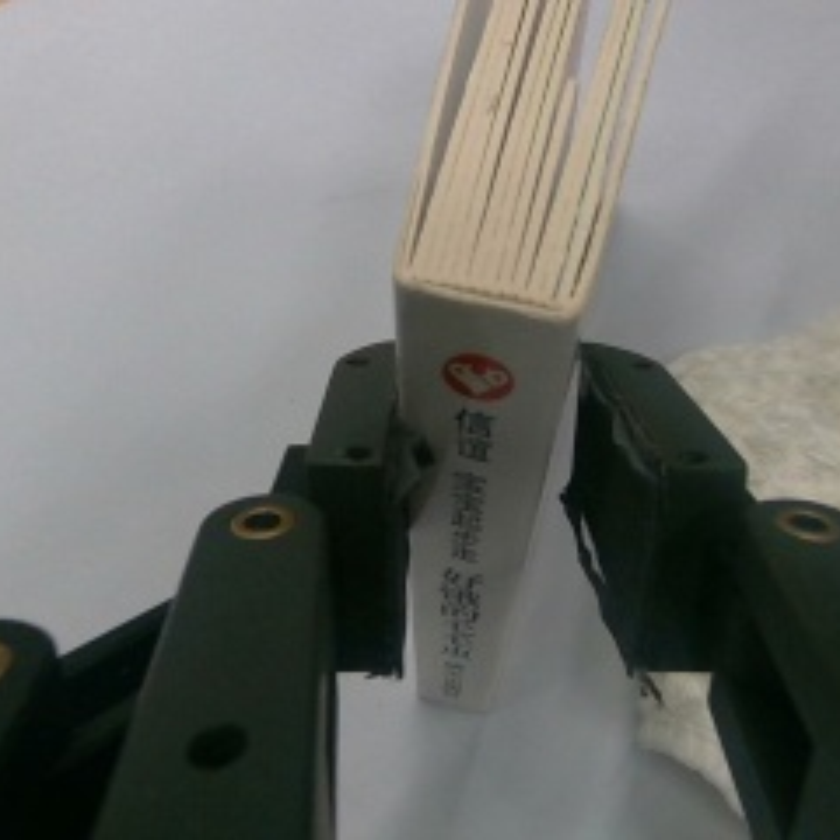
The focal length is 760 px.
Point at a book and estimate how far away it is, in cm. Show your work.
Location: (530, 134)
Edges: (396, 312), (572, 356)
Size in the image = sqrt((572 - 396)^2 + (356 - 312)^2) = 181 px
True size ≈ 1.9 cm
Distance from the camera = focal length * true size / size in the image = 760 * 1.9 / 181 = 8.0 cm
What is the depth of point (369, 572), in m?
0.082
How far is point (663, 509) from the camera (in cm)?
7.9
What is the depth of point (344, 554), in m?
0.082
